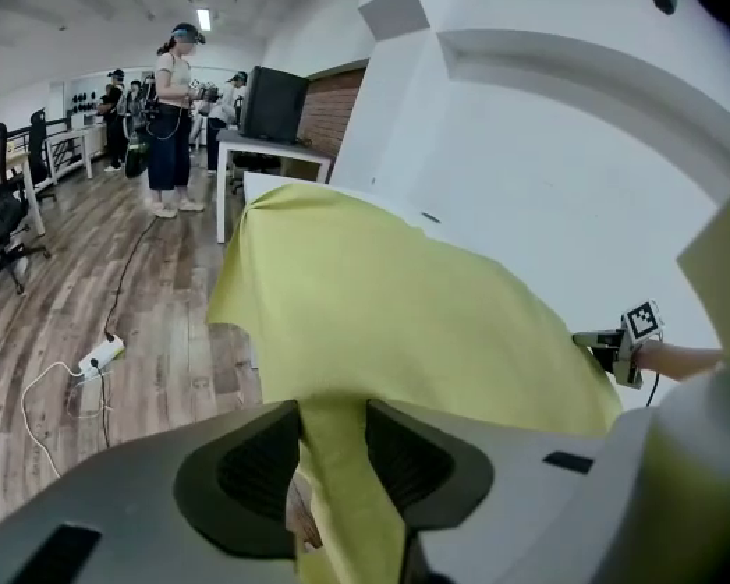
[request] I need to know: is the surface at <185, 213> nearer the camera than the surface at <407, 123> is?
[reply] No.
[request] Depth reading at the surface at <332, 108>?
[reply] Looks like 149 centimeters.
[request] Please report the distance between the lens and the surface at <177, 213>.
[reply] About 149 centimeters.
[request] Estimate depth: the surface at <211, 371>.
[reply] 73 centimeters.
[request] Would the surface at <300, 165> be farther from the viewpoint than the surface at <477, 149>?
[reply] Yes.
